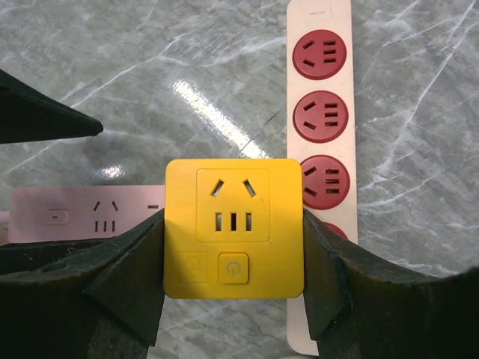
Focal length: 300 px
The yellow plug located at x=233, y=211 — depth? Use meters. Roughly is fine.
0.12 meters
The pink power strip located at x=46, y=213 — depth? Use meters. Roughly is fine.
0.21 meters
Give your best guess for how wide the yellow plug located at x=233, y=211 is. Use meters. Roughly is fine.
0.06 meters
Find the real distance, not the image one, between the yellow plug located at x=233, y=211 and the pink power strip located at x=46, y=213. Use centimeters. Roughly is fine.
17 centimeters
